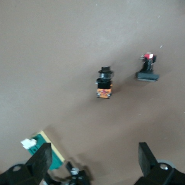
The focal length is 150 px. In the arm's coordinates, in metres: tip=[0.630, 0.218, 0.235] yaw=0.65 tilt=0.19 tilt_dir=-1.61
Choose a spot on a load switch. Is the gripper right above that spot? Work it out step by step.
Load switch: at (41, 138)
Spot straight below the gripper: (109, 94)
Gap right in the picture ≈ -0.197 m
Gap up in the picture ≈ -0.140 m
Picture right, in the arm's axes = (cos(yaw), sin(yaw)) = (cos(0.65), sin(0.65)) = (0.796, 0.605)
Picture up, in the arm's axes = (-sin(yaw), cos(yaw)) = (-0.605, 0.796)
Move = gap right * picture right + gap up * picture up = -0.197 * (0.796, 0.605) + (-0.140) * (-0.605, 0.796) = (-0.072, -0.231) m
New position = tip + move = (0.630, 0.218) + (-0.072, -0.231) = (0.558, -0.013) m
Length of the move = sqrt((-0.072)^2 + (-0.231)^2) = 0.242 m
Lined up (within 0.02 m)? 0.242 >= 0.02, so no
